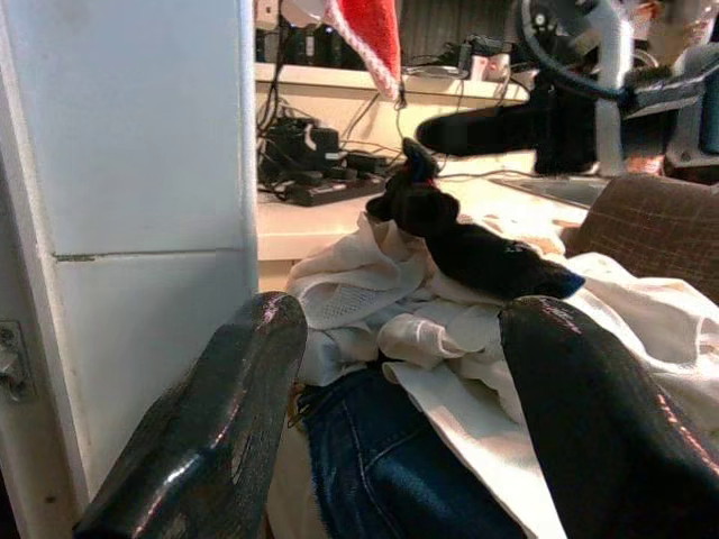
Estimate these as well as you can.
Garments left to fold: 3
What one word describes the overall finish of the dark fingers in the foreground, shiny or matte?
Shiny
Estimate the camera's range to the clothes located at x=371, y=293. In cm, please. Return JSON.
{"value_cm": 32}
How far does the clothes located at x=371, y=293 sit from the surface at x=454, y=218 in cm? Return JSON.
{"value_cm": 8}
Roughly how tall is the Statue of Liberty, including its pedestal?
About 93 metres
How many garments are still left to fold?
3 garments
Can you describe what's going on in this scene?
A heap of laundry, with pale fabric and blue denim, sits in front of a light-coloured surface with black cables and electronics on it. Another robot arm reaches in from the right above a black item on the heap. A pale tiled wall or panel fills the left side.
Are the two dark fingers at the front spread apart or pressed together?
Spread apart, so open
Which of the surface at x=160, y=37 and the surface at x=24, y=496 is at the greater distance from the camera? Return JSON.
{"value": "surface at x=24, y=496"}
